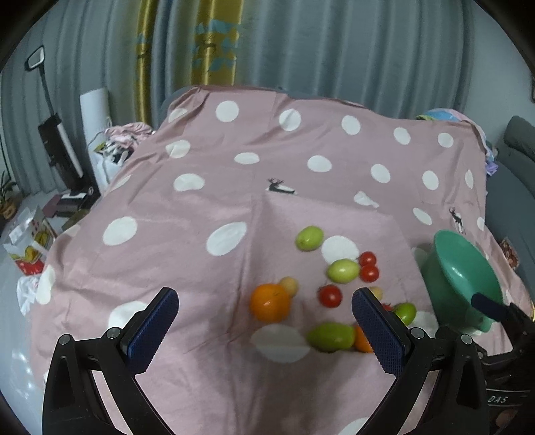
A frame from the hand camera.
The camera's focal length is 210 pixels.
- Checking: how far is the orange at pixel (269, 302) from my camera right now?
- 21.1 centimeters
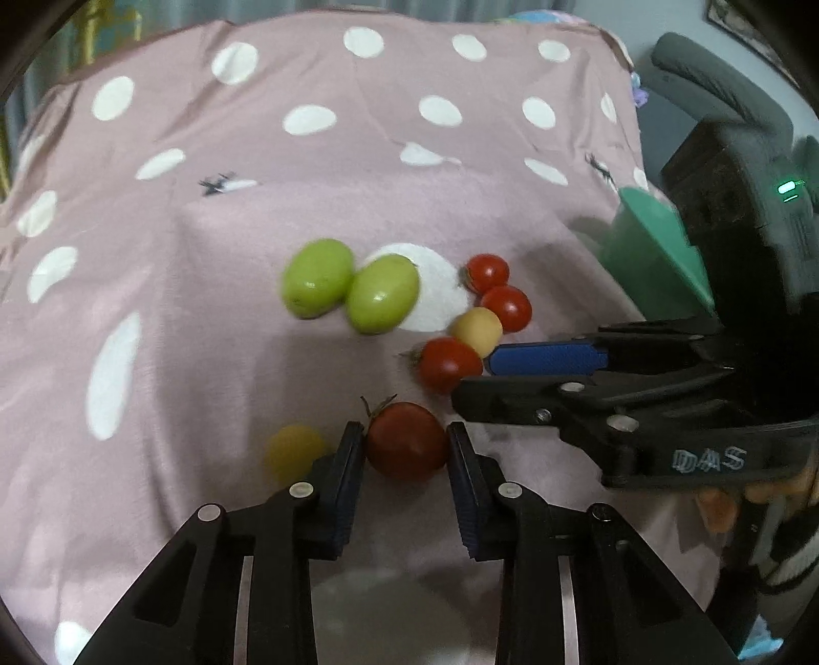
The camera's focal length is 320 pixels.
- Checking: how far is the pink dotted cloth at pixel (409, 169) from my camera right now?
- 22.7 centimeters
